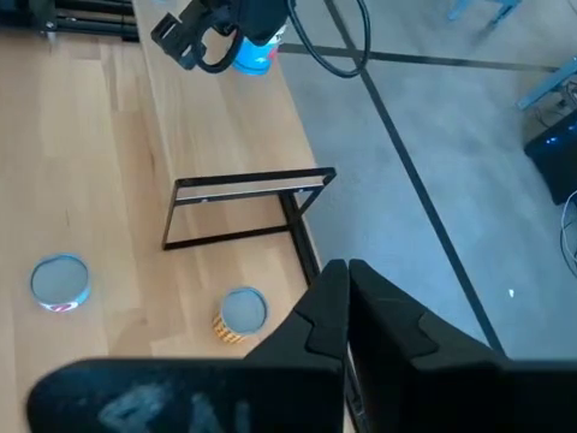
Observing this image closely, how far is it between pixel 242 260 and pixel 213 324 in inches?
4.17

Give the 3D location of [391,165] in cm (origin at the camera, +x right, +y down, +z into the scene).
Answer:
(54.2, -26.9, 202.1)

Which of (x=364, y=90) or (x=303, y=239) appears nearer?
(x=303, y=239)

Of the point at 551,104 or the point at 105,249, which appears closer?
the point at 105,249

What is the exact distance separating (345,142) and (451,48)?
1.47m

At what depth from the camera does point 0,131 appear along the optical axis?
21.70 inches

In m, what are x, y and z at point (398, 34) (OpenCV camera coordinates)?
(0.748, -1.237, 2.588)

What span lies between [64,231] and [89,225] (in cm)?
3.1

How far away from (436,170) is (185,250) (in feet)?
6.16

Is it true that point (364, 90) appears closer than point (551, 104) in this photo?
Yes

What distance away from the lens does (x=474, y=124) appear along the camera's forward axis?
2.47 metres

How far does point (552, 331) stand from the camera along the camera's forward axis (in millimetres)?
1939

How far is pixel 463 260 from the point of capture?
1919 millimetres

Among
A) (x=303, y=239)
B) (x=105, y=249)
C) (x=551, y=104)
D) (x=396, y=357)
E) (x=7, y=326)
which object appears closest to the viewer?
(x=396, y=357)

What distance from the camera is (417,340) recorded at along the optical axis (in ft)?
0.20

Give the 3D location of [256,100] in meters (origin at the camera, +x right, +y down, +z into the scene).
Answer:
(-0.045, -0.165, 0.550)

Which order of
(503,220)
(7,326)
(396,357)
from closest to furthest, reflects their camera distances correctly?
(396,357) → (7,326) → (503,220)

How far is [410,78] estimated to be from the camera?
2.42 meters

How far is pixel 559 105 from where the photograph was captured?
2893mm

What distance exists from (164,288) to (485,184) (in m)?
2.19

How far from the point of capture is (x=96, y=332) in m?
0.49

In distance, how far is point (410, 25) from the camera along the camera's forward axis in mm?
2693

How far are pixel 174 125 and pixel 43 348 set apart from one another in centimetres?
30.4
